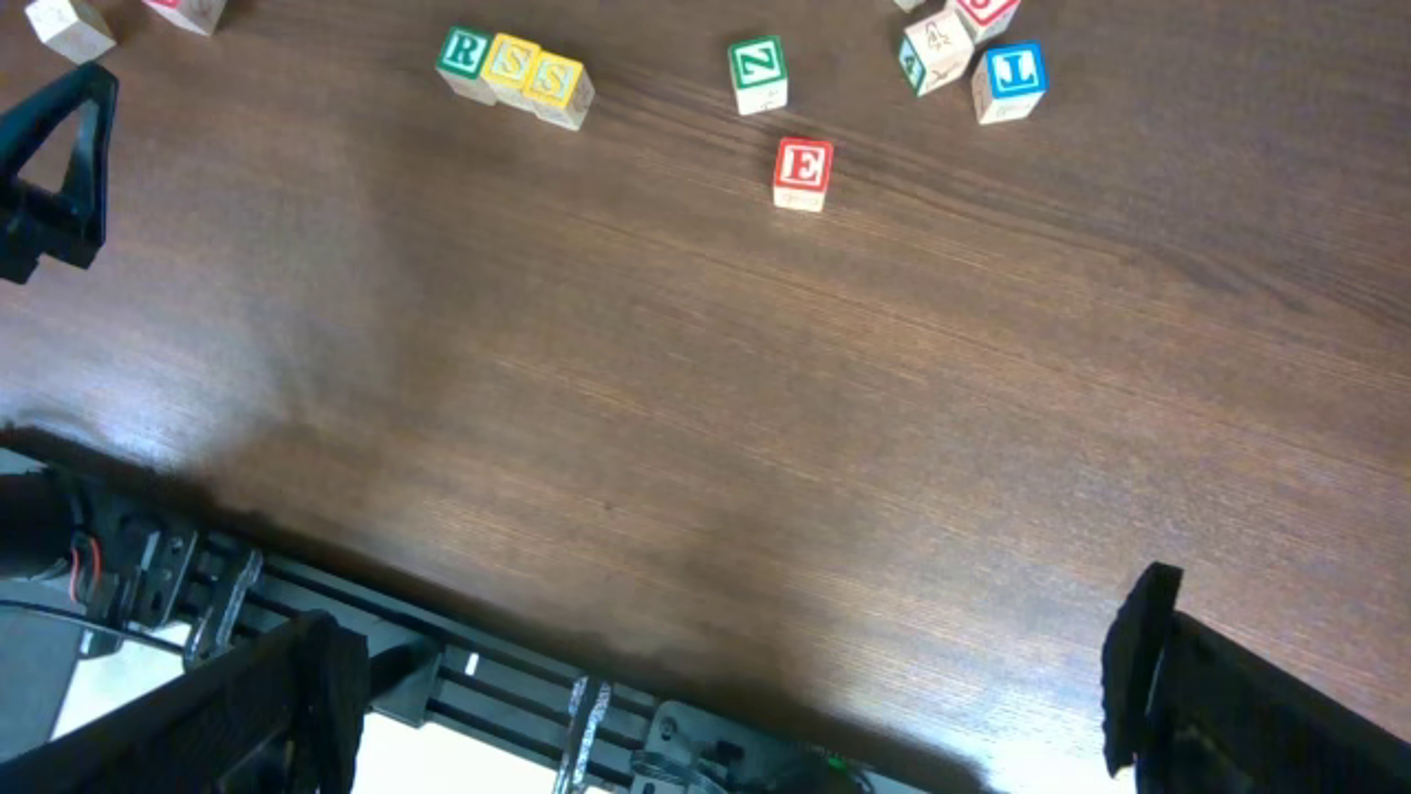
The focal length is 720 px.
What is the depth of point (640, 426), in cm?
43.7
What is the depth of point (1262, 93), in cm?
42.2
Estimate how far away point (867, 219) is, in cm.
43.7
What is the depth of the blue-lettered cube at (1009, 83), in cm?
40.4
